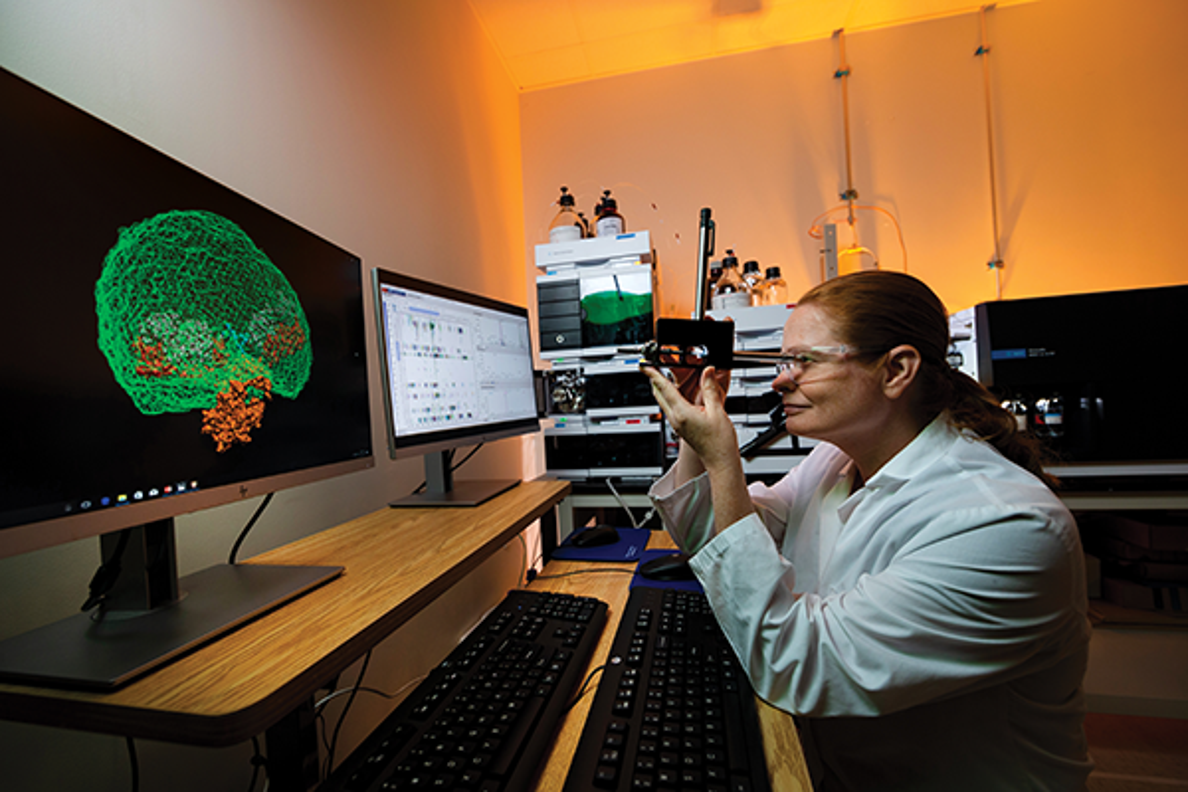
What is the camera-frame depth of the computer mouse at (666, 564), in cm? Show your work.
Opposite edges: (637, 570), (692, 570)
Physical span across the line of sight ≈ 10.9 cm
Span in pixels = 692 - 637 = 55 px
Focal length ≈ 500 px
Distance from the camera = focal length * physical span / span in pixels = 500 * 10.9 / 55 = 99.1 cm
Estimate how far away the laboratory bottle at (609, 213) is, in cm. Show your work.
Opposite edges: (608, 189), (608, 236)
Physical span across the line of sight ≈ 16.4 cm
Span in pixels = 236 - 189 = 47 px
Distance from the camera = focal length * physical span / span in pixels = 500 * 16.4 / 47 = 174.5 cm
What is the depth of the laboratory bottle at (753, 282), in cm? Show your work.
Opposite edges: (748, 260), (761, 304)
Physical span across the line of sight ≈ 18.1 cm
Span in pixels = sqrt((761 - 748)^2 + (304 - 260)^2) = 46 px
Distance from the camera = focal length * physical span / span in pixels = 500 * 18.1 / 46 = 196.7 cm
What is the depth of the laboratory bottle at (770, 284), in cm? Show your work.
Opposite edges: (770, 266), (770, 305)
Physical span across the line of sight ≈ 16.0 cm
Span in pixels = 305 - 266 = 39 px
Distance from the camera = focal length * physical span / span in pixels = 500 * 16.0 / 39 = 205.1 cm
